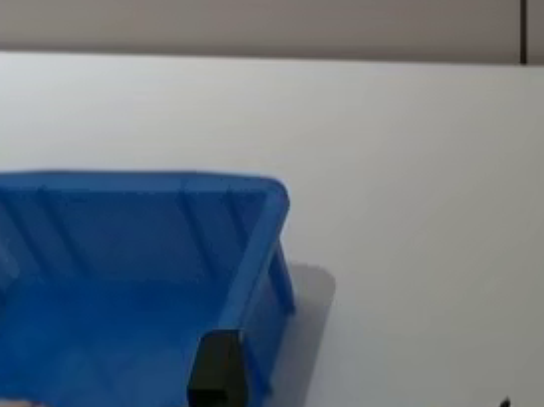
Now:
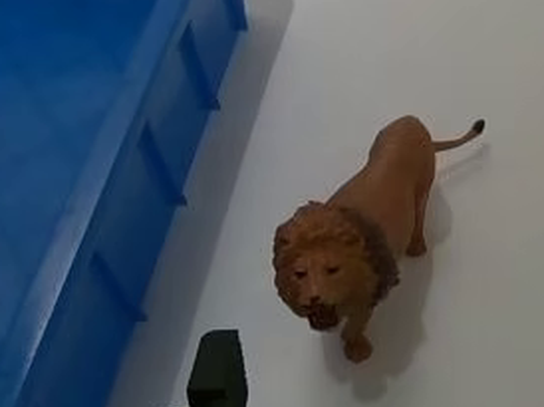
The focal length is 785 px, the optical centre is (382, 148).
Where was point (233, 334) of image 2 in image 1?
on the gripper
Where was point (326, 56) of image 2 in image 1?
[366, 335]
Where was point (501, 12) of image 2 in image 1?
[522, 282]
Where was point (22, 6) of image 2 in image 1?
[101, 301]
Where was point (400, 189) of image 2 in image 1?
out of view
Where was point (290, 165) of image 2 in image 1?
out of view
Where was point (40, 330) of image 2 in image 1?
out of view
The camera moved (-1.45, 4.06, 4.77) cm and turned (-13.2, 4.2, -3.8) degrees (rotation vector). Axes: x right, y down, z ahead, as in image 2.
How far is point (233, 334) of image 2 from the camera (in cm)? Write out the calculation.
Same point in image 1: it moves with the camera, so can't triangulate
Depth by eye ≈ 16.7 cm
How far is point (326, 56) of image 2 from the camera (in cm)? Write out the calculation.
Same point in image 1: (366, 335)
Lens distortion: small
With the camera's turn undone = (366, 335) rotated by (13.2, -4.2, 3.8) degrees = (303, 148)
Disparity in y = 148 - 56 = 92 px
Pixels from centre = 148 - 148 = 0 px
Depth = (focal length * move down - pixels from centre * move ahead) / disparity = (785 * 4.06 - 0 * 4.77) / 92 = (3187.1 - 0) / 92 = 3187.1 / 92 = 34.6 cm
